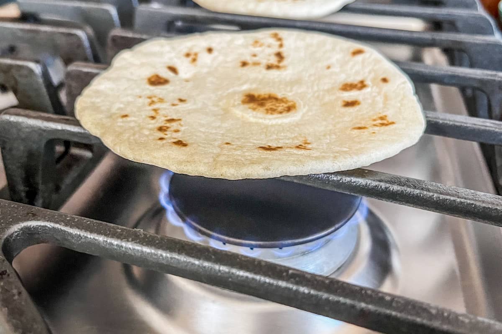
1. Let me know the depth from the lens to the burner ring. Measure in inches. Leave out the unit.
11.7
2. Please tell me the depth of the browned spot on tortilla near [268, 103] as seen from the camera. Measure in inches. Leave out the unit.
13.2
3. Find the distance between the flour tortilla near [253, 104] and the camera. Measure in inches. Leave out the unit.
13.1
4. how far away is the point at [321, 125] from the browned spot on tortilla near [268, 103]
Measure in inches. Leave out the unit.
1.4
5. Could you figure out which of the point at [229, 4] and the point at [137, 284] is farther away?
point at [229, 4]
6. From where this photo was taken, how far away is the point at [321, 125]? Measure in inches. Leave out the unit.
12.4
